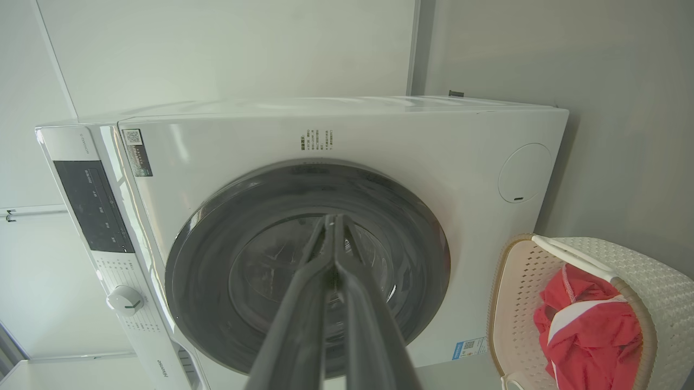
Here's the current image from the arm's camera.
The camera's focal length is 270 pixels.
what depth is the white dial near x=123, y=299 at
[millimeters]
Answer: 477 mm
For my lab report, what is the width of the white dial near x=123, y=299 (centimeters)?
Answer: 5.6 cm
